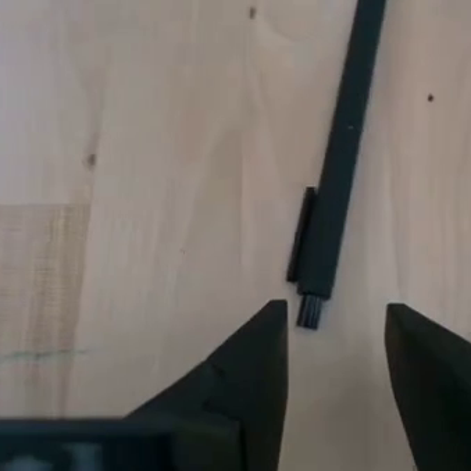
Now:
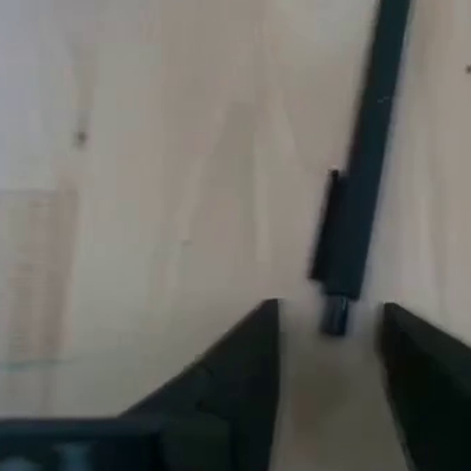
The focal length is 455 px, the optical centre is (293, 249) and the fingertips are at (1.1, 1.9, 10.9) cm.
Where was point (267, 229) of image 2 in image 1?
[251, 239]
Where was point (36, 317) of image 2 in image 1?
[54, 314]
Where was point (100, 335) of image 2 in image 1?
[111, 330]
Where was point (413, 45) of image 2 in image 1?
[379, 77]
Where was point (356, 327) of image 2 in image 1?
[326, 325]
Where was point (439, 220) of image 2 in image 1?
[400, 230]
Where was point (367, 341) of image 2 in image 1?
[336, 336]
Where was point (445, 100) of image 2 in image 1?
[408, 125]
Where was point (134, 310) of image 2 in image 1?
[139, 309]
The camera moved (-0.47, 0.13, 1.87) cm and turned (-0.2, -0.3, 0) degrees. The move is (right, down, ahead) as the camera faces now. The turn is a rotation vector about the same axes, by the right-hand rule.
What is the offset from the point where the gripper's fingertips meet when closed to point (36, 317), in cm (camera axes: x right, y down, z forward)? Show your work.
Match in image 1: (54, 314)
Lens distortion: small
Without the rotation = (54, 314) rotated by (0.2, 0.3, 0) degrees = (57, 312)
Shift in x = 57 - 36 = 21 px
Pixels from centre = 57 - 293 = -236 px
Depth = (focal length * move right - pixels from centre * move ahead) / shift = (455 * (-0.47) - (-236) * 1.87) / 21 = (-213.85 - (-441.32)) / 21 = 227.47 / 21 = 10.8 cm
Right of the camera = (x - centre x) * depth / focal length = (36 - 293) * 10.8 / 455 = -6.1 cm
Down from the camera = (y - centre y) * depth / focal length = (317 - 249) * 10.8 / 455 = 1.6 cm
Offset = (right, down, depth) - fingertips = (-6.1, 1.6, 10.8) - (1.1, 1.9, 10.9) = (-7.2, -0.3, -0.1) cm
If I closed now, would that point be between the fingertips? no
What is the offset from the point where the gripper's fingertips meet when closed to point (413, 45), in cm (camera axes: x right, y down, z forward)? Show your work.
Match in image 1: (379, 77)
Lens distortion: small
Without the rotation = (379, 77) rotated by (0.2, 0.3, 0) degrees = (382, 75)
Shift in x = 382 - 413 = -31 px
Pixels from centre = 382 - 293 = 89 px
Depth = (focal length * move right - pixels from centre * move ahead) / shift = (455 * (-0.47) - 89 * 1.87) / (-31) = (-213.85 - 166.43) / (-31) = -380.28 / (-31) = 12.3 cm
Right of the camera = (x - centre x) * depth / focal length = (413 - 293) * 12.3 / 455 = 3.2 cm
Down from the camera = (y - centre y) * depth / focal length = (45 - 249) * 12.3 / 455 = -5.5 cm
Offset = (right, down, depth) - fingertips = (3.2, -5.5, 12.3) - (1.1, 1.9, 10.9) = (2.1, -7.4, 1.4) cm
If I closed now, would that point be between the fingertips? no
